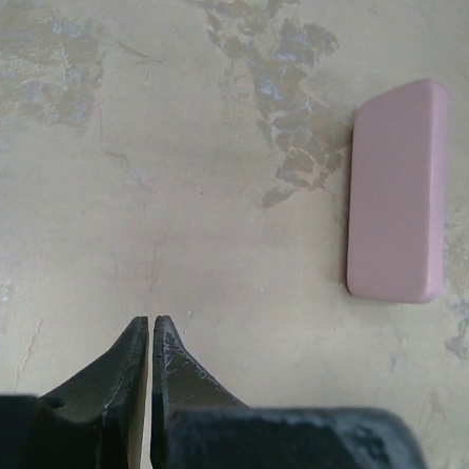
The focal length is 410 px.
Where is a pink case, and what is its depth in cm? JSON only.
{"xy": [399, 149], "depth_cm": 30.0}
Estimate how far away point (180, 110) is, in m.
0.310
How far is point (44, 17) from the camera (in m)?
0.280
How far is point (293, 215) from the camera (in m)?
0.339
